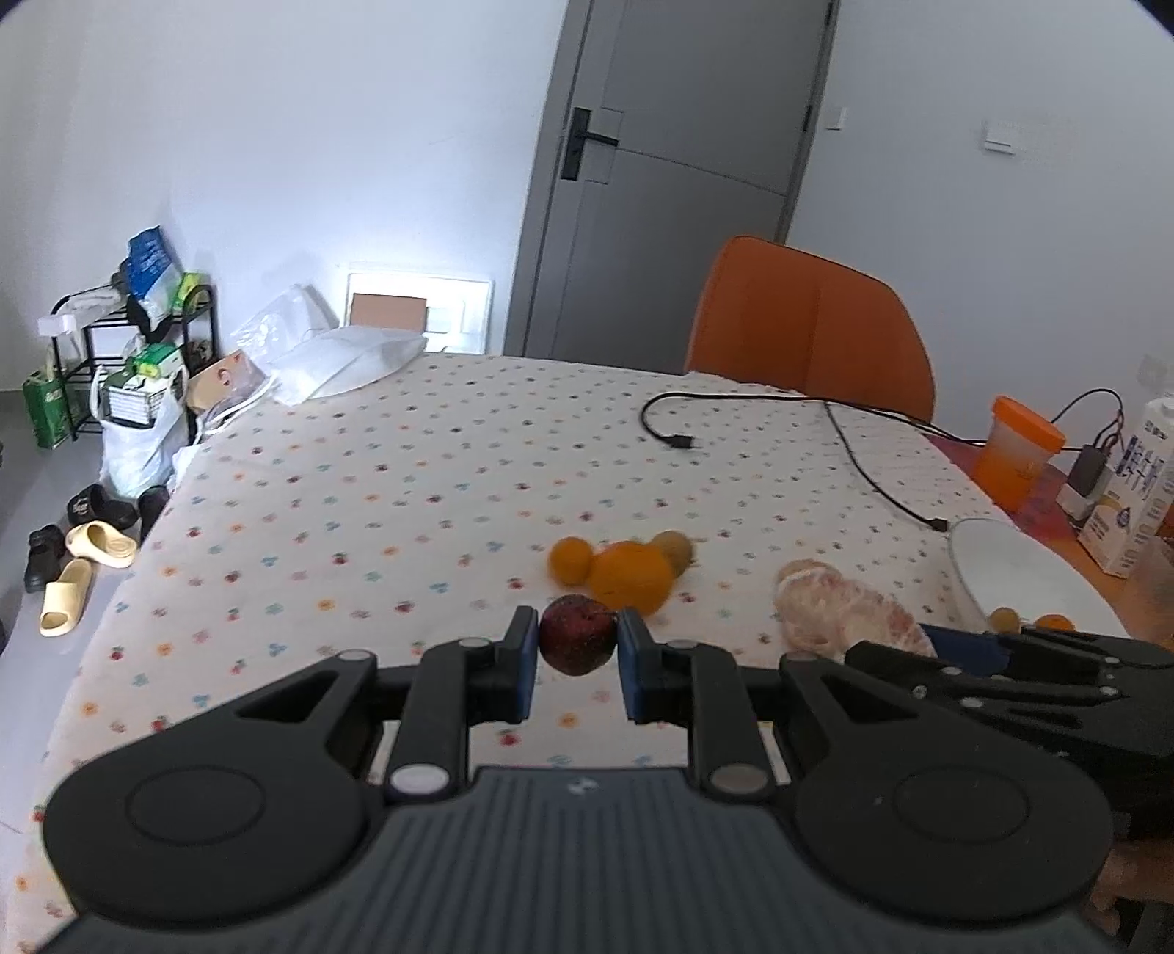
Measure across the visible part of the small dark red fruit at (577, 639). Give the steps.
True size ≈ 2.1 cm
Edges: (577, 594), (577, 676)
Size in the image = 676 − 594 = 82 px
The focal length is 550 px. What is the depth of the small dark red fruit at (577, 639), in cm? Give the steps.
Depth = focal length × true size / size in the image = 550 × 2.1 / 82 = 14.1 cm
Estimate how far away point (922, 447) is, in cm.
56.8
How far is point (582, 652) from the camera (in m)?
0.132
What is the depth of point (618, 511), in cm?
34.0
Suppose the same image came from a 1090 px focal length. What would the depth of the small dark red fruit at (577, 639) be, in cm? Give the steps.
Depth = focal length × true size / size in the image = 1090 × 2.1 / 82 = 27.9 cm
